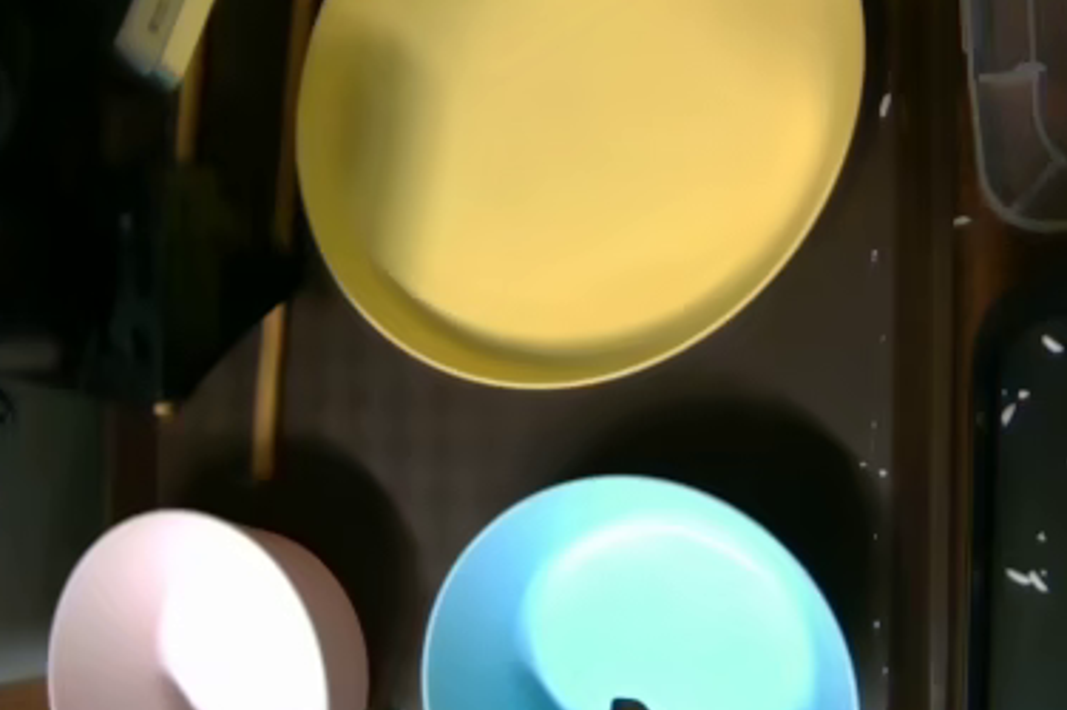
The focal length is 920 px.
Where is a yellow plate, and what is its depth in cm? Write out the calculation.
Position in the image: (580, 92)
Opposite edges: (299, 160), (841, 160)
Apparent span = 841 - 299 = 542 px
Real span ≈ 17.9 cm
Depth = focal length · real span / apparent span = 920 · 17.9 / 542 = 30.4 cm
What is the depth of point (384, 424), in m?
0.330
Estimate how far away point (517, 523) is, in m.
0.274
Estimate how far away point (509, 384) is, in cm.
29.3
